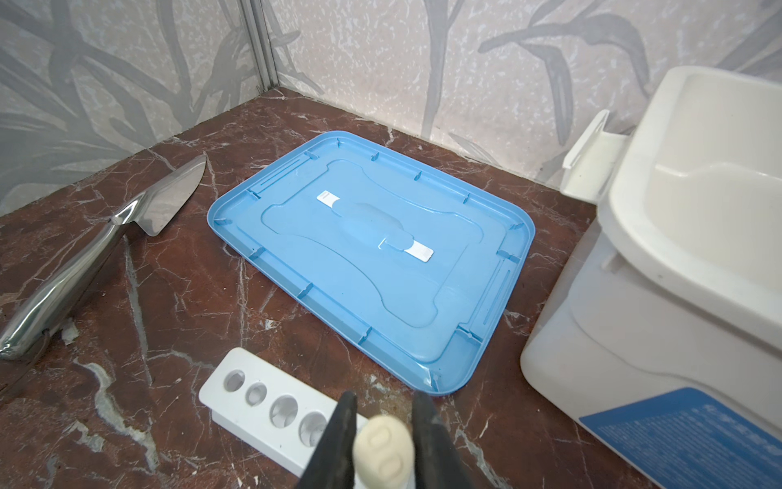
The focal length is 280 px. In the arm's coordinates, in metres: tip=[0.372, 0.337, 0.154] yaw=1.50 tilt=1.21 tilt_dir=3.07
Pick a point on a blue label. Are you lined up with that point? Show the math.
Blue label: pixel (688, 440)
Where the gripper would land, going straight down: (377, 462)
Gap right in the picture ~ 0.163 m
Gap up in the picture ~ 0.000 m
Picture right, in the arm's axes = (cos(yaw), sin(yaw)) = (cos(1.50), sin(1.50)) = (0.071, 0.997)
Picture up, in the arm's axes = (-sin(yaw), cos(yaw)) = (-0.997, 0.071)
Move = gap right * picture right + gap up * picture up = 0.163 * (0.071, 0.997) + 0.000 * (-0.997, 0.071) = (0.012, 0.163) m
New position = tip + move = (0.372, 0.337) + (0.012, 0.163) = (0.384, 0.500) m
Distance to move = sqrt(0.012**2 + 0.163**2) = 0.163 m
Lined up (within 0.02 m)? 0.163 >= 0.02, so no
